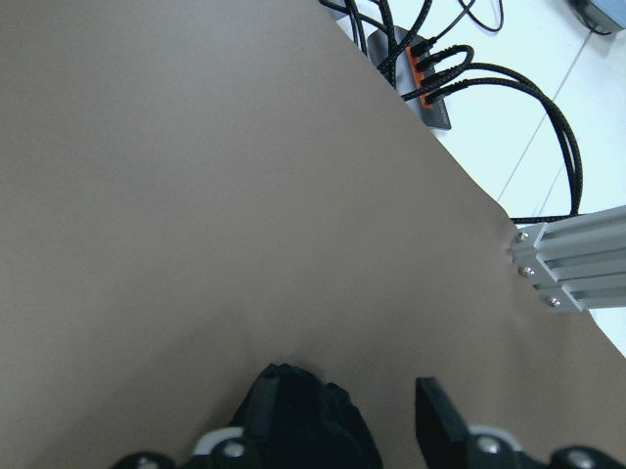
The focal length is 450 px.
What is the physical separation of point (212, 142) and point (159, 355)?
11.3 cm

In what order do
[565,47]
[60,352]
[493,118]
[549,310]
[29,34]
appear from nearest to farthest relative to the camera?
1. [60,352]
2. [29,34]
3. [549,310]
4. [493,118]
5. [565,47]

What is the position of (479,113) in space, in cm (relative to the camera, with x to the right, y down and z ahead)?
(16.4, -12.1, 44.8)

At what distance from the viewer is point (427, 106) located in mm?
375

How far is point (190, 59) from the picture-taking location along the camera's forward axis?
24.8 centimetres

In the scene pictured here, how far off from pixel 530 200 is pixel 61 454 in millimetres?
442

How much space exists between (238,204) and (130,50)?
0.096 meters

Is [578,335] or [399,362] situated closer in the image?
[399,362]

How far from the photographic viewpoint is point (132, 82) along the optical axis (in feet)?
0.759

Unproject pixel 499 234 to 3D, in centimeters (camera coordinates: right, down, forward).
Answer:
(13.3, -0.2, 32.6)

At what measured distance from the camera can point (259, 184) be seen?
0.826 feet

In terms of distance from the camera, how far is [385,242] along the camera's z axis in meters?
0.281

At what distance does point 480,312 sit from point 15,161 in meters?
0.276

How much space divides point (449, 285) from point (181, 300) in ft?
0.560

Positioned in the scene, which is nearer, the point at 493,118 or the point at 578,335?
the point at 578,335

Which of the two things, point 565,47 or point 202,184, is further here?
point 565,47

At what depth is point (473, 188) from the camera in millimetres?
325

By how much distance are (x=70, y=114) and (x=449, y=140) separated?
318 mm

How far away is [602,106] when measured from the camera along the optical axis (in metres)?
0.551

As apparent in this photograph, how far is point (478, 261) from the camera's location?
31.1 centimetres

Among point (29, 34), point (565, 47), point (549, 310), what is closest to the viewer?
point (29, 34)

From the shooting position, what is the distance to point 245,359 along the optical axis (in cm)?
22.3

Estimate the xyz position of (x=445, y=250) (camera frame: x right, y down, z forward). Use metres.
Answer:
(0.087, 0.009, 0.300)
